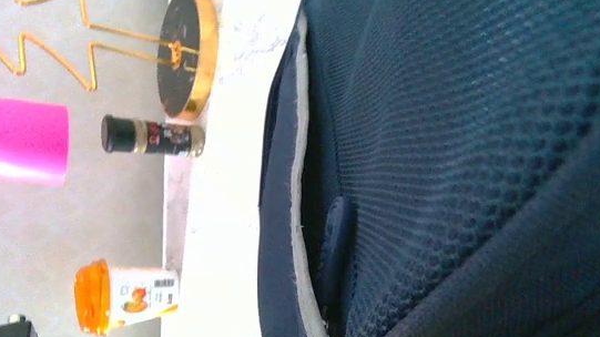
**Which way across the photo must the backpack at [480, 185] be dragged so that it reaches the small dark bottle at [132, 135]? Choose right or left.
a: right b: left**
b

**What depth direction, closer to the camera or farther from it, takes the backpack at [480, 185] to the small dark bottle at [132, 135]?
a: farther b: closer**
a

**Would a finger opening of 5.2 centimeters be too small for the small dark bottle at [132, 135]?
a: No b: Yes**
a

